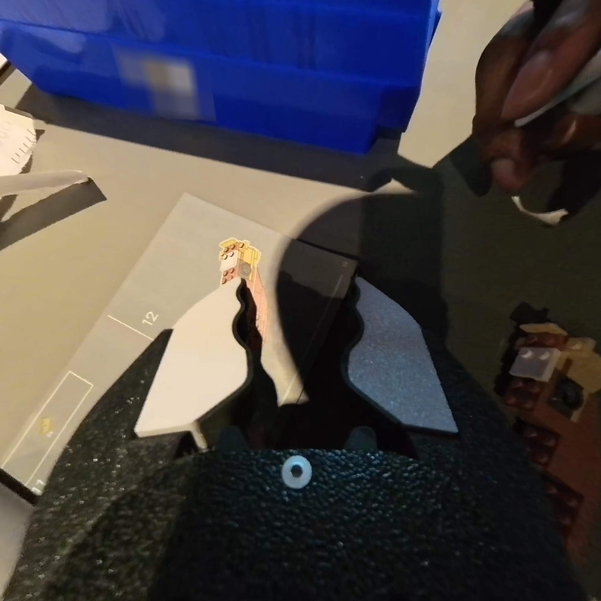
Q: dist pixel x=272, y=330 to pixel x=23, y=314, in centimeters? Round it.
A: 16 cm
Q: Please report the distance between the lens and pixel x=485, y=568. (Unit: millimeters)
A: 38 mm
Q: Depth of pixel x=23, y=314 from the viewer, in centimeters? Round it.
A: 16 cm
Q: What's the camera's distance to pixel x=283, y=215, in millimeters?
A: 167 mm
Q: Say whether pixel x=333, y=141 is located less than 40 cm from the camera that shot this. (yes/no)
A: Yes
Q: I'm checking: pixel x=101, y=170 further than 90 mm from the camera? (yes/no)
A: Yes
